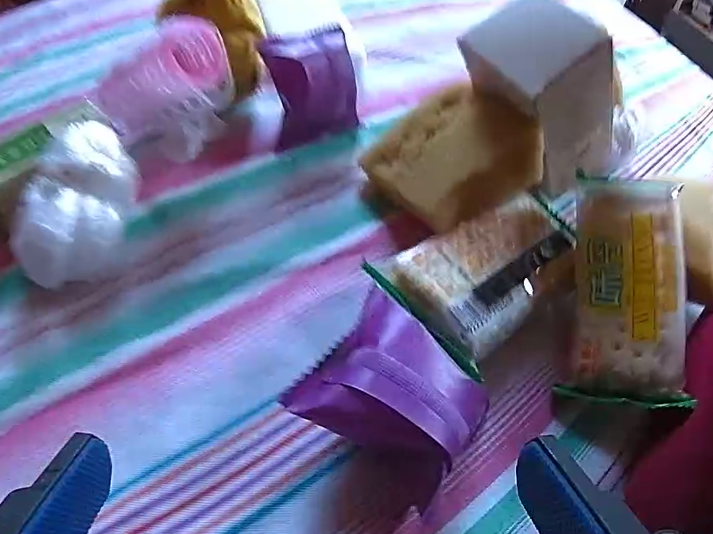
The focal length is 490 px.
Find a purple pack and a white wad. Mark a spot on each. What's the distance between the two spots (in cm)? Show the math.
Purple pack: pixel (388, 393), depth ≈ 14.3 cm
White wad: pixel (74, 207), depth ≈ 16.8 cm
Difference across the image ≈ 12.9 cm
Depth difference = 16.8 - 14.3 = 2.5 cm
Total distance = √(difference across the image² + depth difference²) = √(12.9² + 2.5²) = 13.1 cm
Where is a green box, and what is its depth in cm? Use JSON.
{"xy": [6, 159], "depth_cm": 17.6}
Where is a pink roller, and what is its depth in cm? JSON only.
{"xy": [177, 87], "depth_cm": 19.0}
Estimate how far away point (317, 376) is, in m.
0.151
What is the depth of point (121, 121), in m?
0.208
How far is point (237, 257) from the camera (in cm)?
20.2
